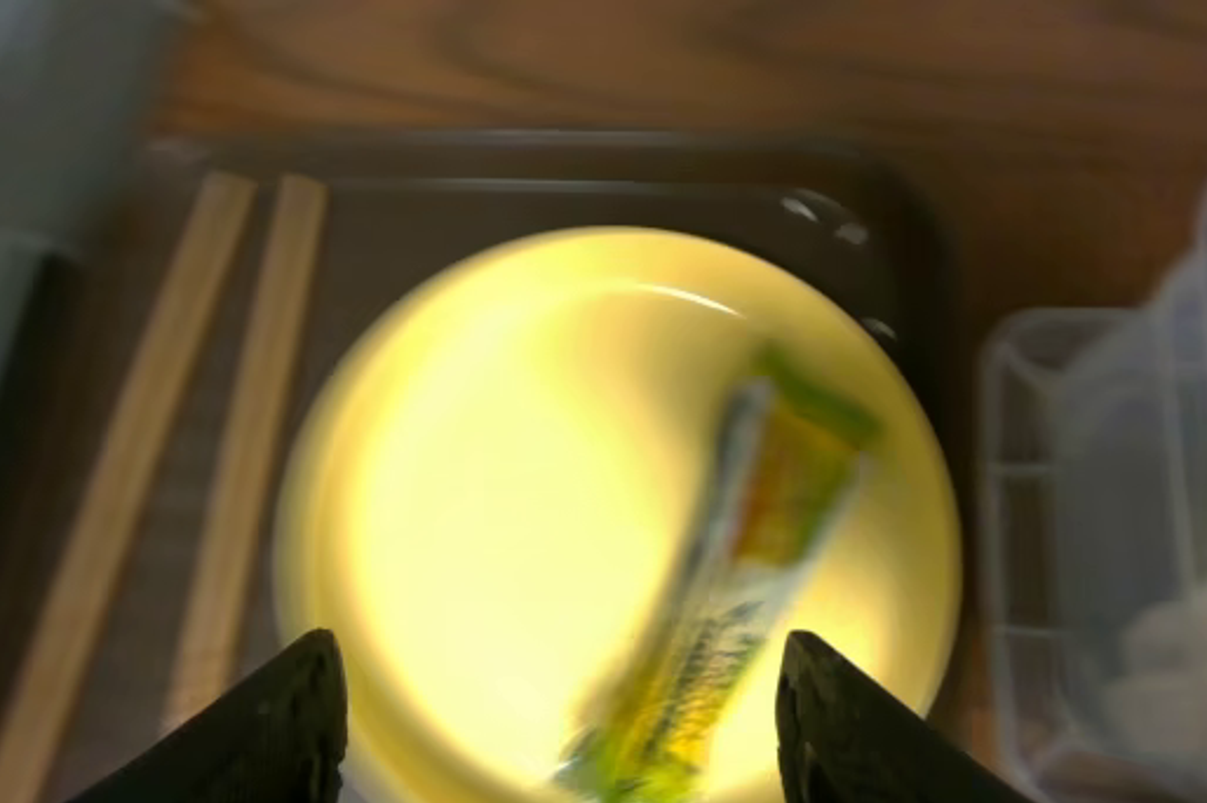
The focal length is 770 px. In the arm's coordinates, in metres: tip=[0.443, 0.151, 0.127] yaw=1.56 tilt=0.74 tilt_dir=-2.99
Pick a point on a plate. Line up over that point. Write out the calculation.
Plate: at (499, 466)
Spot straight below the gripper: (620, 676)
Offset right in the picture ≈ -0.037 m
Offset up in the picture ≈ 0.063 m
Picture right, in the arm's axes = (cos(yaw), sin(yaw)) = (cos(1.56), sin(1.56)) = (0.011, 1.000)
Picture up, in the arm's axes = (-sin(yaw), cos(yaw)) = (-1.000, 0.011)
Move = offset right × picture right + offset up × picture up = -0.037 × (0.011, 1.000) + 0.063 × (-1.000, 0.011) = (-0.063, -0.036) m
Goal = tip + move = (0.443, 0.151) + (-0.063, -0.036) = (0.380, 0.115) m
Length of the move = √((-0.063)² + (-0.036)²) = 0.073 m
Already lined up (within 0.02 m)? 0.073 ≥ 0.02, so no
